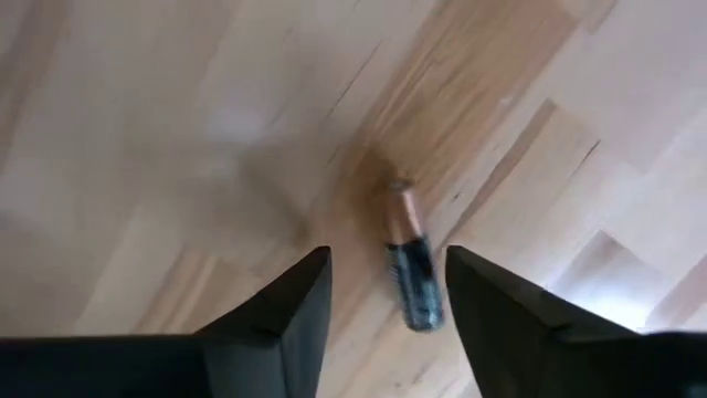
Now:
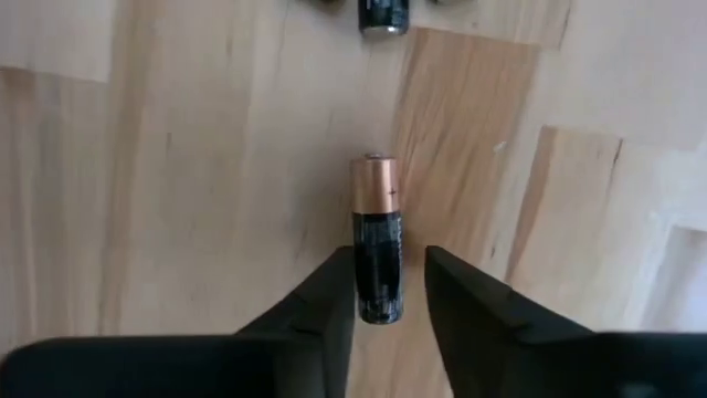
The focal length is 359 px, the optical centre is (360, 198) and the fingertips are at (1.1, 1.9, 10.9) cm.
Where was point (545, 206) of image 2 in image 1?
[516, 172]
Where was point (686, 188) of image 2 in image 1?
[623, 203]
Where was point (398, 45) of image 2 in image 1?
out of view
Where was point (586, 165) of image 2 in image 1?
[564, 149]
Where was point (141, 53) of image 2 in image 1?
out of view
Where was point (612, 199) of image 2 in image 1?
[569, 189]
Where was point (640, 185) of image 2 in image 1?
[594, 186]
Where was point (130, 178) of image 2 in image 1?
out of view
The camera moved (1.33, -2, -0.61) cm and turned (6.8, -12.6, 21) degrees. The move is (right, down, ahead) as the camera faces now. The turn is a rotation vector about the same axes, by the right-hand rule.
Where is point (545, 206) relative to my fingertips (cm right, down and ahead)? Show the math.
Match in image 1: (516, 172)
Lens distortion: small
With the camera's turn undone = (516, 172) rotated by (-6.8, 12.6, -21) degrees = (602, 137)
Parallax in y = 137 - 206 = -69 px
Pixels from centre = 137 - 198 = -61 px
Depth = (focal length * move down - pixels from centre * move ahead) / parallax = (359 * (-2) - (-61) * (-0.61)) / (-69) = (-718 - 37.21) / (-69) = -755.21 / (-69) = 10.9 cm
Right of the camera = (x - centre x) * depth / focal length = (545 - 360) * 10.9 / 359 = 5.6 cm
Down from the camera = (y - centre y) * depth / focal length = (206 - 198) * 10.9 / 359 = 0.2 cm
Offset = (right, down, depth) - fingertips = (5.6, 0.2, 10.9) - (1.1, 1.9, 10.9) = (4.5, -1.7, 0.0) cm
Would closing now pinch that exact spot? maybe
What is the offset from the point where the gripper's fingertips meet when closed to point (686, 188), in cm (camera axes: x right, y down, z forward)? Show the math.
Match in image 1: (623, 203)
Lens distortion: small
With the camera's turn undone = (623, 203) rotated by (-6.8, 12.6, -21) degrees = (753, 119)
Parallax in y = 119 - 188 = -69 px
Pixels from centre = 119 - 198 = -79 px
Depth = (focal length * move down - pixels from centre * move ahead) / parallax = (359 * (-2) - (-79) * (-0.61)) / (-69) = (-718 - 48.19) / (-69) = -766.19 / (-69) = 11.1 cm
Right of the camera = (x - centre x) * depth / focal length = (686 - 360) * 11.1 / 359 = 10.1 cm
Down from the camera = (y - centre y) * depth / focal length = (188 - 198) * 11.1 / 359 = -0.3 cm
Offset = (right, down, depth) - fingertips = (10.1, -0.3, 11.1) - (1.1, 1.9, 10.9) = (9.0, -2.2, 0.2) cm
Would closing now pinch that exact spot? no
